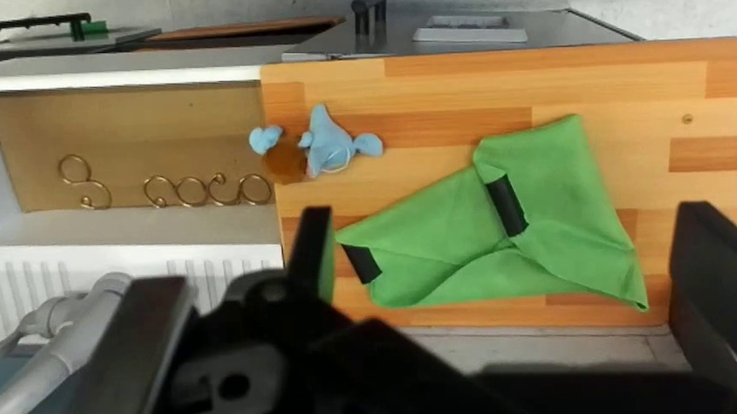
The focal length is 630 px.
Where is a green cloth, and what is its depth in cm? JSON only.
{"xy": [565, 183], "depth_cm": 51.2}
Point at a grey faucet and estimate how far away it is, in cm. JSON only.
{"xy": [63, 354], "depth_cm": 44.1}
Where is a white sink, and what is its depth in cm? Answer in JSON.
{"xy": [114, 230], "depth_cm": 65.0}
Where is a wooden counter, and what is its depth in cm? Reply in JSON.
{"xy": [652, 77], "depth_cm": 50.2}
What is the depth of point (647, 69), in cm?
50.1
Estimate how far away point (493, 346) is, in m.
0.564
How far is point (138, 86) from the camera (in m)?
0.660
